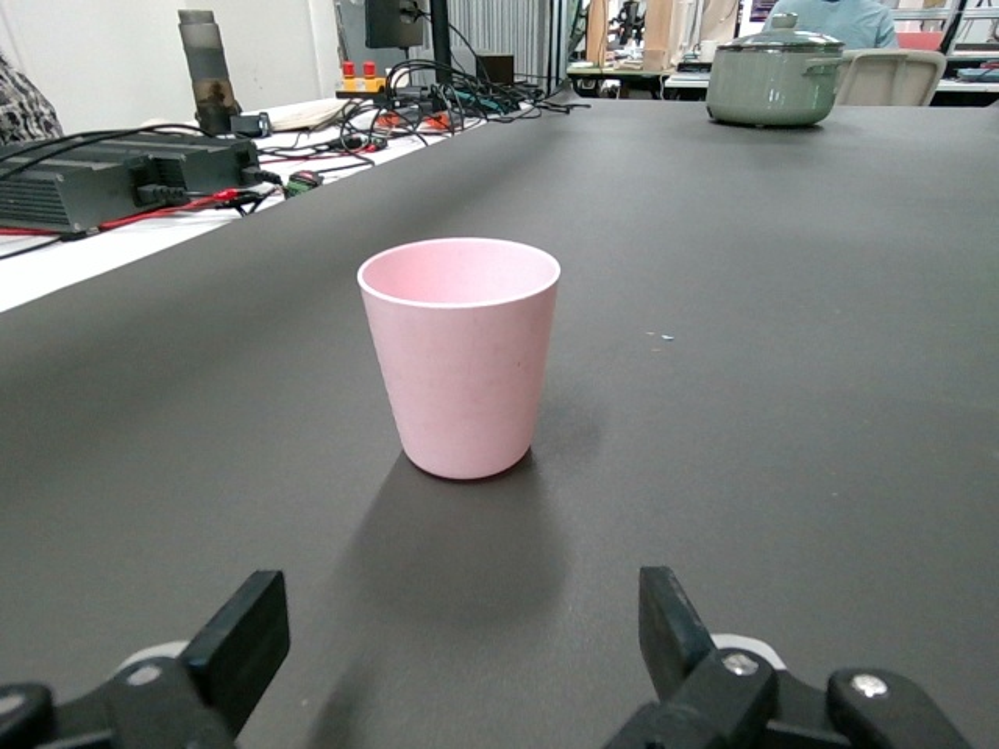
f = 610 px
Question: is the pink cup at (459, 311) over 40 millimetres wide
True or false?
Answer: true

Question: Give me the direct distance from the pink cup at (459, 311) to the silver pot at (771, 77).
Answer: around 1187 millimetres

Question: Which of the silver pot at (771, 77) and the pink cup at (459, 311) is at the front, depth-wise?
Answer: the pink cup

